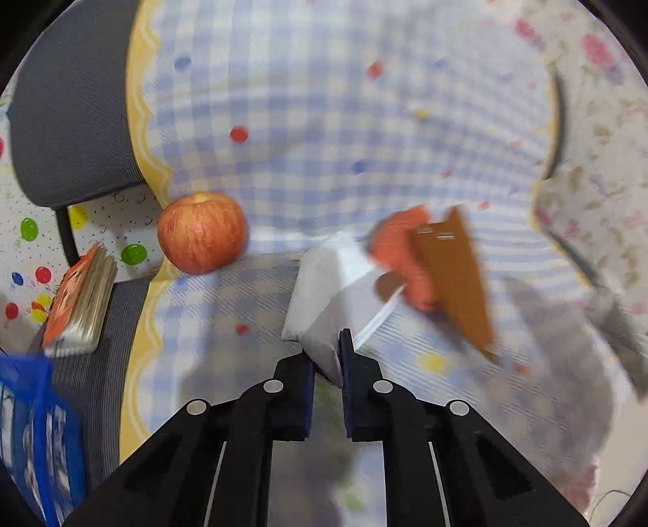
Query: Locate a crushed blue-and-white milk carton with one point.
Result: Not in this picture.
Query: Can you see a red apple?
Result: Yes.
